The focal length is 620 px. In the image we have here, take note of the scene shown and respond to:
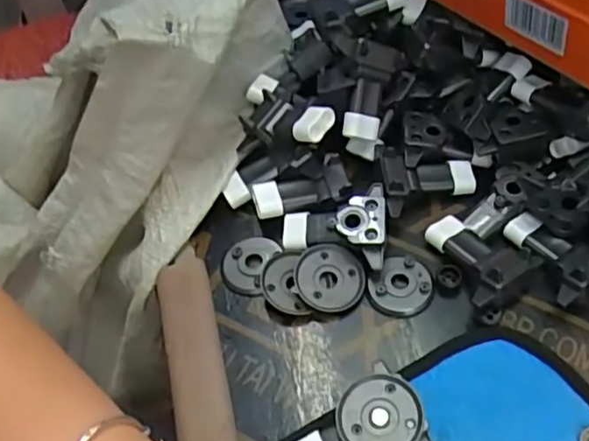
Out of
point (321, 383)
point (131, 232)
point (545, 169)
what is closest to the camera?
point (321, 383)

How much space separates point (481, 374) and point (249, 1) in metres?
0.272

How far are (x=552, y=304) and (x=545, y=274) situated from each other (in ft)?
0.065

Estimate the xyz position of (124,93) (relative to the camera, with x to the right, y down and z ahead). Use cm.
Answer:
(-9.8, -7.4, 37.5)

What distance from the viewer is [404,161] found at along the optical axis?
40.7 cm

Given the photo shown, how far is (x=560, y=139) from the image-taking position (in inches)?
15.19

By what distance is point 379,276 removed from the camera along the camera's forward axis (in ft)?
1.227

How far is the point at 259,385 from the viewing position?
1.163 feet

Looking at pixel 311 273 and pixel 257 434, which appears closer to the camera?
pixel 257 434

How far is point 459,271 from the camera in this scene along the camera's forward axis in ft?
1.229

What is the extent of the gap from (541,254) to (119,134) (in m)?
0.271

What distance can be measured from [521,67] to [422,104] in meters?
0.072

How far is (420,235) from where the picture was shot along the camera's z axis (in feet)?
1.320

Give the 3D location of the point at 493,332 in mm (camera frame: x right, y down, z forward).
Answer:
(115, 65, 348)

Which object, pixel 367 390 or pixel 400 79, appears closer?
pixel 367 390

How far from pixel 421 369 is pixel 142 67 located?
0.231m

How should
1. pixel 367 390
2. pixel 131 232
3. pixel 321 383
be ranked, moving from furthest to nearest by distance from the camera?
pixel 131 232 → pixel 321 383 → pixel 367 390

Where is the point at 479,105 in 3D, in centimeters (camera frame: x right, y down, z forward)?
(12.4, -7.8, 40.6)

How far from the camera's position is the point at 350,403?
312 mm

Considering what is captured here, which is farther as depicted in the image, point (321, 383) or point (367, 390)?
point (321, 383)

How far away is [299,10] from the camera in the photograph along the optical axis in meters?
0.556

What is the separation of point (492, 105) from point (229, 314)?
0.729ft

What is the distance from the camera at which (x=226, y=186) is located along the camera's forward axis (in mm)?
417
